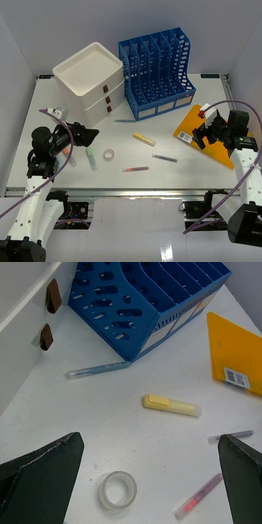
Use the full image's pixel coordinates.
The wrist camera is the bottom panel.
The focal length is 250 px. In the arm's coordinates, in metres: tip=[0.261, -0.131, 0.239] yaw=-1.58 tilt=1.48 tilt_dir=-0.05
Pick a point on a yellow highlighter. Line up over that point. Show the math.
Yellow highlighter: at (173, 405)
Spot straight below the gripper: (77, 510)
Gap right in the image ≈ 0.133 m
Gap up in the image ≈ 0.190 m
Image right, in the arm's axes = (cos(yaw), sin(yaw)) = (cos(-1.58), sin(-1.58)) = (-0.009, -1.000)
Image up, in the arm's axes = (-sin(yaw), cos(yaw)) = (1.000, -0.009)
Move = gap right × image right + gap up × image up = 0.133 × (-0.009, -1.000) + 0.190 × (1.000, -0.009) = (0.189, -0.135) m
Goal = tip + move = (0.261, -0.131) + (0.189, -0.135) = (0.450, -0.266) m
Distance to move = √(0.189² + (-0.135)²) = 0.232 m
Already lined up (within 0.02 m)? 0.232 ≥ 0.02, so no
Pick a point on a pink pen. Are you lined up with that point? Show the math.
Pink pen: at (199, 495)
Spot straight below the gripper: (77, 510)
Gap right in the image ≈ 0.188 m
Gap up in the image ≈ 0.041 m
Image right, in the arm's axes = (cos(yaw), sin(yaw)) = (cos(-1.58), sin(-1.58)) = (-0.009, -1.000)
Image up, in the arm's axes = (-sin(yaw), cos(yaw)) = (1.000, -0.009)
Move = gap right × image right + gap up × image up = 0.188 × (-0.009, -1.000) + 0.041 × (1.000, -0.009) = (0.039, -0.188) m
Goal = tip + move = (0.261, -0.131) + (0.039, -0.188) = (0.300, -0.319) m
Distance to move = √(0.039² + (-0.188)²) = 0.192 m
Lined up (within 0.02 m)? 0.192 ≥ 0.02, so no
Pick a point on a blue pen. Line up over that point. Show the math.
Blue pen: at (98, 370)
Spot straight below the gripper: (77, 510)
Gap right in the image ≈ -0.007 m (measured in the arm's xy plane; from this camera angle, the point appears right of the landing spot)
Gap up in the image ≈ 0.224 m
Image right, in the arm's axes = (cos(yaw), sin(yaw)) = (cos(-1.58), sin(-1.58)) = (-0.009, -1.000)
Image up, in the arm's axes = (-sin(yaw), cos(yaw)) = (1.000, -0.009)
Move = gap right × image right + gap up × image up = -0.007 × (-0.009, -1.000) + 0.224 × (1.000, -0.009) = (0.224, 0.005) m
Goal = tip + move = (0.261, -0.131) + (0.224, 0.005) = (0.485, -0.126) m
Distance to move = √(0.224² + 0.005²) = 0.224 m
Already lined up (within 0.02 m)? 0.224 ≥ 0.02, so no
